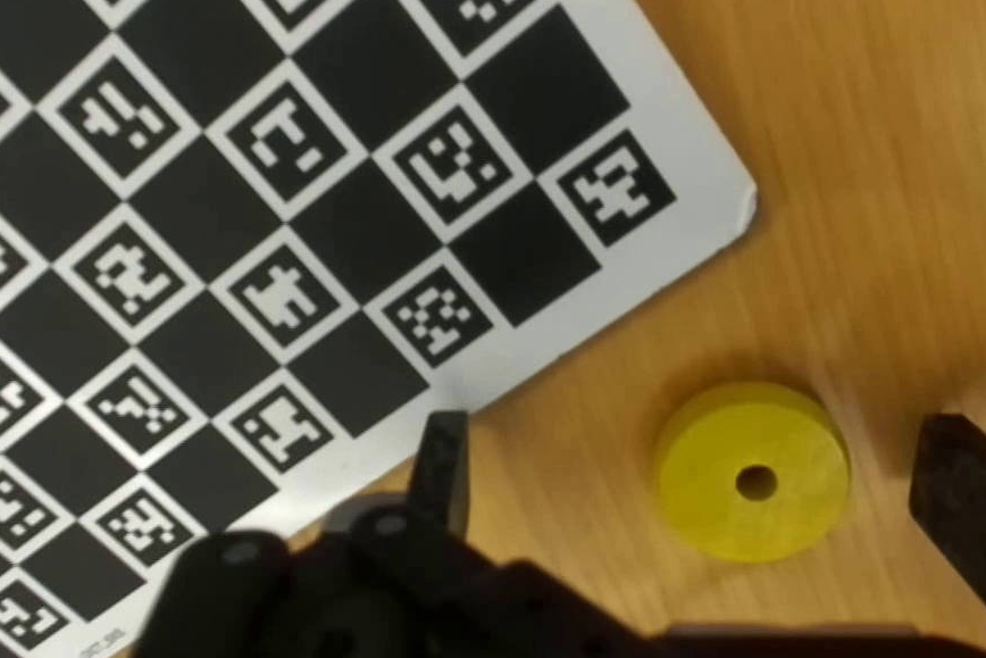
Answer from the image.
A grasp on the yellow disc requires a jaw opening of about 36mm.
The distance of the yellow disc at x=749, y=515 from the flat board at x=205, y=221 is about 113mm.
The flat board has a depth from the camera of 146mm.
